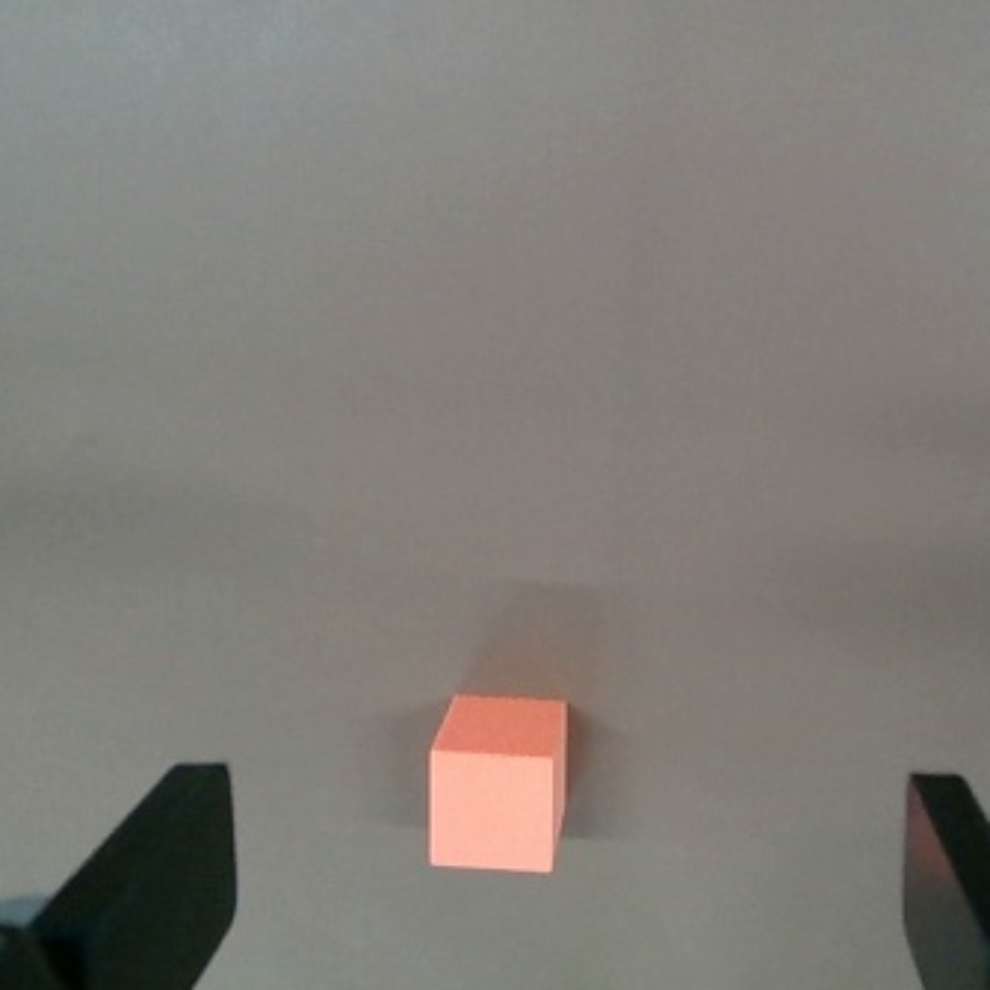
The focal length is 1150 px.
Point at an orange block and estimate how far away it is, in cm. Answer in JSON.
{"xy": [500, 755], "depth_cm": 55.0}
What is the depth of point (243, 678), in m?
0.605
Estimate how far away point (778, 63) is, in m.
0.527
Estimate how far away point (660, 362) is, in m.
0.559
